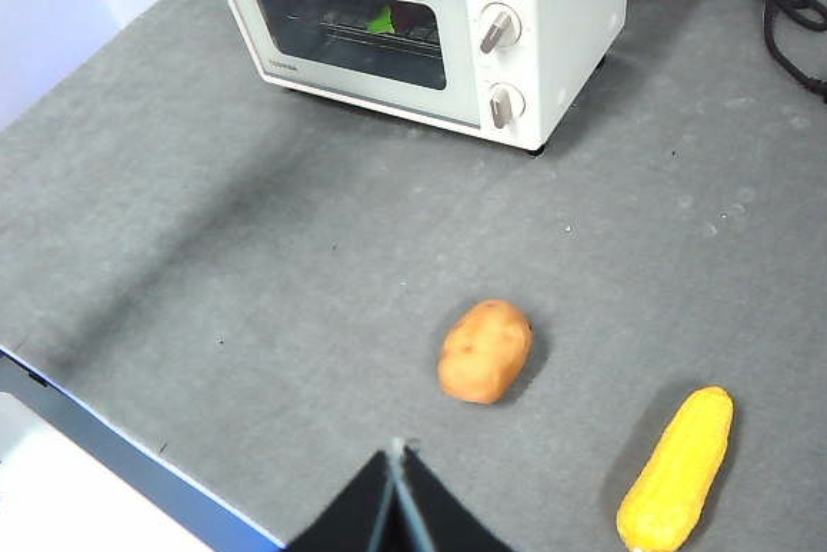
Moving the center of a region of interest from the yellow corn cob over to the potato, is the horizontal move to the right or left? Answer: Left.
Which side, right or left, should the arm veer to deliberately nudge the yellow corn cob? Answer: Right.
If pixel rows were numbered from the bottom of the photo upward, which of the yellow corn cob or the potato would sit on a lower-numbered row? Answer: The yellow corn cob.
